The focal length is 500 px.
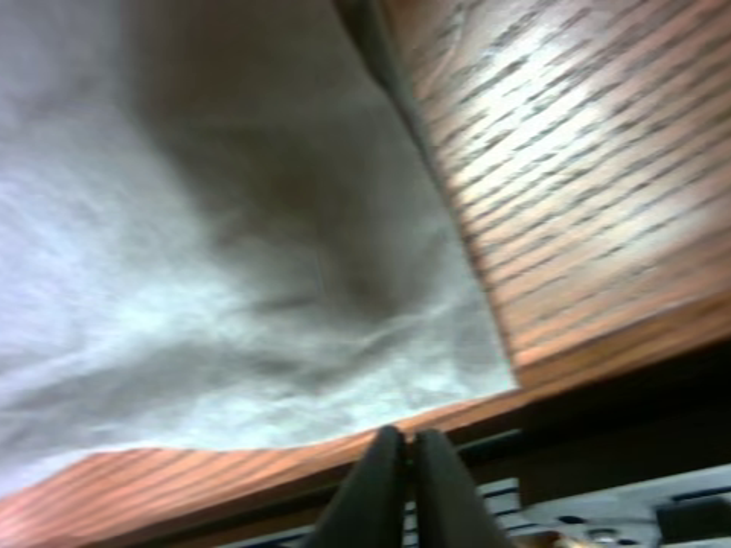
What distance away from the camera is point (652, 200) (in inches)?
3.17

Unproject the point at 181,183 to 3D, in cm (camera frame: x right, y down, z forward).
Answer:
(-3.1, -1.5, 8.6)

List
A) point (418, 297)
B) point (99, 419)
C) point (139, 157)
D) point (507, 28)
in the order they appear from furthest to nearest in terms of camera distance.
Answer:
point (99, 419) → point (418, 297) → point (139, 157) → point (507, 28)

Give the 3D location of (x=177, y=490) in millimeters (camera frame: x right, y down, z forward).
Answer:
(-82, 96, 224)

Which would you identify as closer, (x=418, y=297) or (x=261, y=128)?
(x=261, y=128)

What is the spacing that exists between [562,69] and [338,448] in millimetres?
145

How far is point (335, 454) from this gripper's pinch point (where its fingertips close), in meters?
0.092

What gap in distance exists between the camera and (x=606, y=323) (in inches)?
4.26

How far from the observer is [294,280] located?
0.328 ft

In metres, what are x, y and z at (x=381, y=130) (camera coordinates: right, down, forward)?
(0.003, -0.022, 0.075)

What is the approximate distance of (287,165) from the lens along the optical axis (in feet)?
0.267

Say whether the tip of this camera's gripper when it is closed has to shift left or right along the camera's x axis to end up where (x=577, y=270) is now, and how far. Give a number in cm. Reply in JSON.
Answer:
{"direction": "right", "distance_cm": 3.4}

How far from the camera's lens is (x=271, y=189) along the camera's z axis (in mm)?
86

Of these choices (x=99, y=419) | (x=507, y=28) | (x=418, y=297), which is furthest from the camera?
(x=99, y=419)

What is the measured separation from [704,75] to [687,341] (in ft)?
0.235

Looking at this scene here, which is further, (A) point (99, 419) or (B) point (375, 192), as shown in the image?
(A) point (99, 419)

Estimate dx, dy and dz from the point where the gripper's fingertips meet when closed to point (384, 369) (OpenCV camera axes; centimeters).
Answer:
(-0.3, -1.1, 2.7)

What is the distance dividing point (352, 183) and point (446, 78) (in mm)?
24

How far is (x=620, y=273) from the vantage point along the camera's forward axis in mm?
95

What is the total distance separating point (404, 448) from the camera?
8.9 cm

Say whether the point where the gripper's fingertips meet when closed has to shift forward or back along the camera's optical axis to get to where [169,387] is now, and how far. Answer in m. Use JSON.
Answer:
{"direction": "forward", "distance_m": 0.035}

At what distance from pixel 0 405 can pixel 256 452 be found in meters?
0.078

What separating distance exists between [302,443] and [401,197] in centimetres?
9.3

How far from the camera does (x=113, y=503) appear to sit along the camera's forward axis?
247 millimetres

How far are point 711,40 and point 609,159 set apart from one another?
2.0 cm

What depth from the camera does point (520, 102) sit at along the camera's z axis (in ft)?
0.227

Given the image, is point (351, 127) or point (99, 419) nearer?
point (351, 127)
